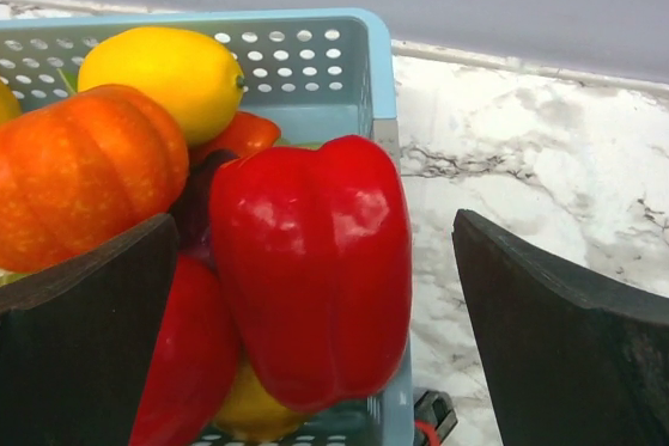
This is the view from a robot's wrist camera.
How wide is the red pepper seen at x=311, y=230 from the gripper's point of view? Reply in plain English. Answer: To grasp the red pepper seen at x=311, y=230, the gripper must open about 6.4 centimeters.
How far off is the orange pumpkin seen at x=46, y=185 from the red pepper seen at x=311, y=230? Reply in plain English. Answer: Between the red pepper seen at x=311, y=230 and the orange pumpkin seen at x=46, y=185, the distance is 8.4 centimeters.
